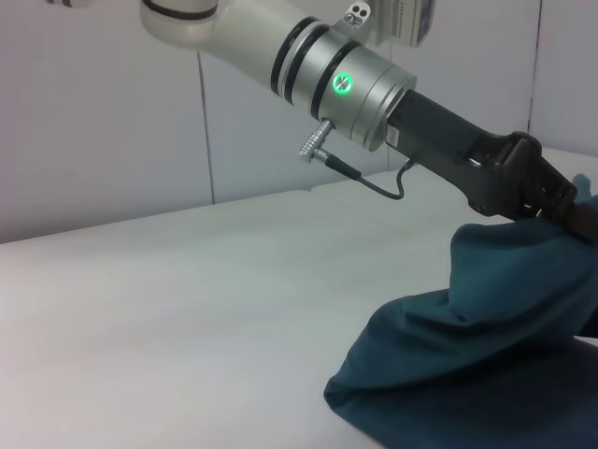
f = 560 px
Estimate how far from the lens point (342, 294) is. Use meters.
0.647 m
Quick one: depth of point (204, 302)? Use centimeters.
63.8 cm
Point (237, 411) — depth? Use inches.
17.9 in
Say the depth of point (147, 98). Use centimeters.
89.8 cm
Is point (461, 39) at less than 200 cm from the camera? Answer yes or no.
yes
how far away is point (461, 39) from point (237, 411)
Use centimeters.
92.9 cm
